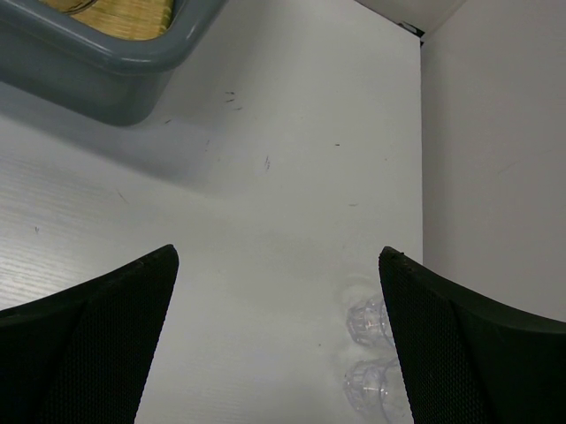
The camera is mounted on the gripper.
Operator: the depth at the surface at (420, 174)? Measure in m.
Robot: It's roughly 0.503 meters from the lens.
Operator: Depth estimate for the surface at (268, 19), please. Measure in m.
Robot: It's roughly 0.481 meters from the lens.
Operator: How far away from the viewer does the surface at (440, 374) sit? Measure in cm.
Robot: It's roughly 8.7 centimeters from the lens.
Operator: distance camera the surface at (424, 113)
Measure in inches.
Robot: The camera is 22.8 inches from the surface at (424, 113).
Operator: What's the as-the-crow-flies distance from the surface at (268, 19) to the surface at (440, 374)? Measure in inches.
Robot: Around 19.9 inches, point to point.
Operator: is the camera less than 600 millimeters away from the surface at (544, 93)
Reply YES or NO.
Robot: YES
